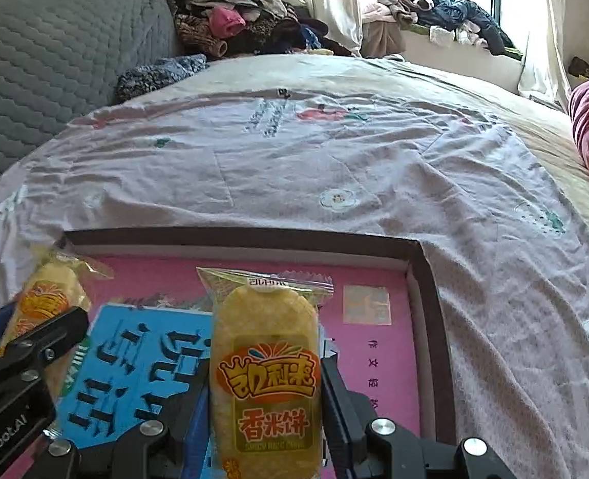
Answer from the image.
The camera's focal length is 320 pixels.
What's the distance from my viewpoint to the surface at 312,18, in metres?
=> ~1.60 meters
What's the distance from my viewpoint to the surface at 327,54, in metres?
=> ~1.45 meters
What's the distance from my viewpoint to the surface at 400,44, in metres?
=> ~1.93 meters
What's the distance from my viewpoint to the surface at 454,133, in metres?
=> ~0.44 meters
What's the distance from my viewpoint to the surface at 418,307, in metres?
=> ~0.19 meters
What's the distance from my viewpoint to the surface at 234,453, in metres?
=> ~0.08 meters
